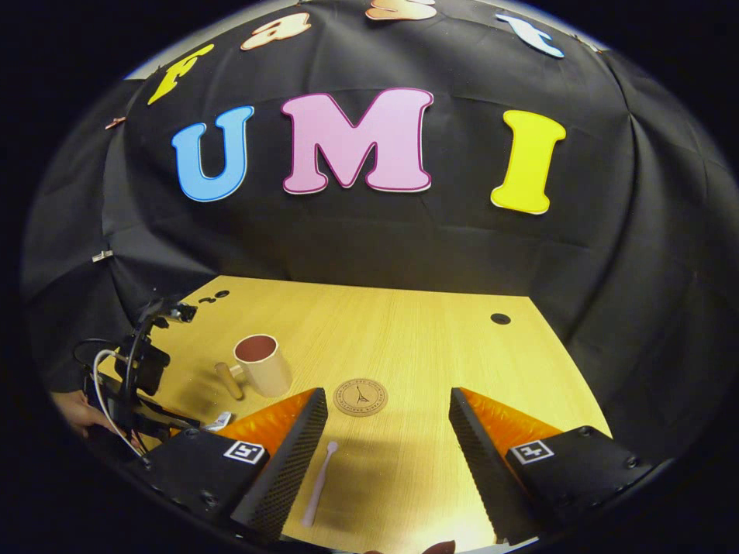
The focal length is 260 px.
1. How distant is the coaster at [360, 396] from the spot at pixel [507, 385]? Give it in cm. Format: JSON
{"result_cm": 25.1}
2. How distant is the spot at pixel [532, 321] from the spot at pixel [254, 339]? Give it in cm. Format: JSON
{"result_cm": 60.5}
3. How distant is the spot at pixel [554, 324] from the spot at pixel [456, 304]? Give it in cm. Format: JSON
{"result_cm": 40.6}
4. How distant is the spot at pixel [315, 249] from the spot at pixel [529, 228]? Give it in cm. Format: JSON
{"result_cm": 59.9}
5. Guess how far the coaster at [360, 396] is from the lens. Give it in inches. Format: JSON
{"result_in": 14.1}
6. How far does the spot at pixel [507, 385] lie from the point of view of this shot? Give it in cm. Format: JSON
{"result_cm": 33.8}
